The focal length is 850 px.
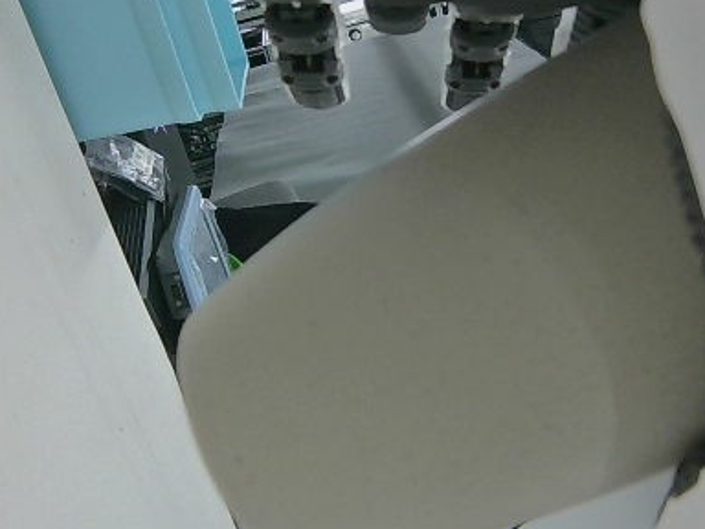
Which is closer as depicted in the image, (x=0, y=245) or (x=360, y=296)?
(x=360, y=296)

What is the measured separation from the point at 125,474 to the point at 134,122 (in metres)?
0.248

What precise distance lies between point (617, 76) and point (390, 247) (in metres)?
0.037

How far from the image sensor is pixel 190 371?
0.434 ft

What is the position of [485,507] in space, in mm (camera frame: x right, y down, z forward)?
(18, 33, 118)

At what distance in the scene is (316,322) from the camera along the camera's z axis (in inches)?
4.71

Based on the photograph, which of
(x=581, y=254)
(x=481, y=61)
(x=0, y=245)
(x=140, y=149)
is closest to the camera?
(x=581, y=254)

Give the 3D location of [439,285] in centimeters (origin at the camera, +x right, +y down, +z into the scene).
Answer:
(1.1, 0.3, 11.1)

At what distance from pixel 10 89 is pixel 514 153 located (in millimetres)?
477

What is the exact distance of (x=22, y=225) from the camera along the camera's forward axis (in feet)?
1.594

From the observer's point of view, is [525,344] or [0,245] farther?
[0,245]

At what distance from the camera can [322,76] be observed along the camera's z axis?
0.595 feet

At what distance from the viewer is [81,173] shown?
606 millimetres

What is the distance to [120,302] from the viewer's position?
0.617 meters

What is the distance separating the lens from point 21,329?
44.9 cm

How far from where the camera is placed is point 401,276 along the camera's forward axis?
0.373 feet

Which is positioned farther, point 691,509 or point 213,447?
point 213,447

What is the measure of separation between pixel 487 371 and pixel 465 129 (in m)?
0.034

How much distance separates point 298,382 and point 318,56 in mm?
78

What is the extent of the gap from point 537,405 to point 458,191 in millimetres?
29

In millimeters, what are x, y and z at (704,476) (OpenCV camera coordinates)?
(42, 25, 101)

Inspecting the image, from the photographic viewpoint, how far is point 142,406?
0.604 meters

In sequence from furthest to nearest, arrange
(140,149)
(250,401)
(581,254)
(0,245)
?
(140,149) > (0,245) > (250,401) > (581,254)
